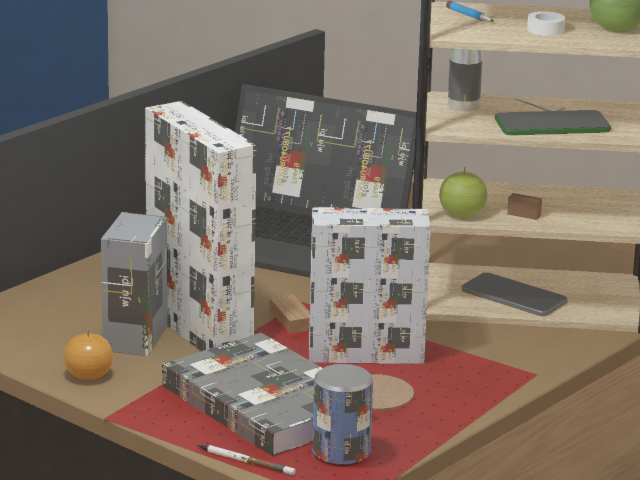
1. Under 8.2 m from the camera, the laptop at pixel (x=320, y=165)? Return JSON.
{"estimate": true}
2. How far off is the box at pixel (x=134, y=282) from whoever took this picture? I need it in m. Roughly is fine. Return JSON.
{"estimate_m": 3.1}
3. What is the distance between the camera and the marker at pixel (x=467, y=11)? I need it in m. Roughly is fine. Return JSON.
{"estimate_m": 3.2}
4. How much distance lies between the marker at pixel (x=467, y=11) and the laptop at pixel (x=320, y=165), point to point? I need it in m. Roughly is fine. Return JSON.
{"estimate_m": 0.5}
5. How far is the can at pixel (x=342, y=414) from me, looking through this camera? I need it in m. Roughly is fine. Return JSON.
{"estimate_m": 2.8}
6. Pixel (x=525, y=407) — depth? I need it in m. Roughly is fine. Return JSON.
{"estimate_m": 3.0}
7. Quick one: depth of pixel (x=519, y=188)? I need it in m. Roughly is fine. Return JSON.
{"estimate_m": 3.3}
